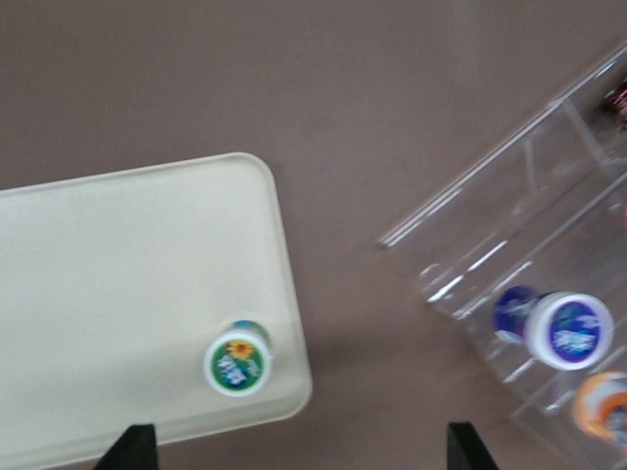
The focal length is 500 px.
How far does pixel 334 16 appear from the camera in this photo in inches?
19.75

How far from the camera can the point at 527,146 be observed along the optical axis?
0.51 meters

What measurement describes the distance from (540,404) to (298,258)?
299mm

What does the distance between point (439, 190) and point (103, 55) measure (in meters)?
0.35

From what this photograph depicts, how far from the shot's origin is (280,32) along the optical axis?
499mm

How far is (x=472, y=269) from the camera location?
0.50 metres

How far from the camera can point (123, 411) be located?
48.3 centimetres

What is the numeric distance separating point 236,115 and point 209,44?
0.243ft

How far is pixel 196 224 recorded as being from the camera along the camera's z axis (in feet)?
1.61

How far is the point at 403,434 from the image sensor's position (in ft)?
1.63

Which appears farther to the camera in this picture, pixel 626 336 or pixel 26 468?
pixel 626 336

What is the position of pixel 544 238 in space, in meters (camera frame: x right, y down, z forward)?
(0.242, 0.004, 0.506)

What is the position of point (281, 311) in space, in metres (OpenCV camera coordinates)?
(-0.031, 0.077, 0.491)

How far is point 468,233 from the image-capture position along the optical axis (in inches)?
19.80

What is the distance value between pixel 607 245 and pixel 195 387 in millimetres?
451

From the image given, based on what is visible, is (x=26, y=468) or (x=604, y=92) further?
(x=604, y=92)

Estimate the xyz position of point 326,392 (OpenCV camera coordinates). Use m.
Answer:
(0.013, 0.160, 0.494)

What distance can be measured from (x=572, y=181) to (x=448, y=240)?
14.8 cm

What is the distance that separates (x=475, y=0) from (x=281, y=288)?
0.36 meters

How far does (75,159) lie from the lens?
48.7 centimetres
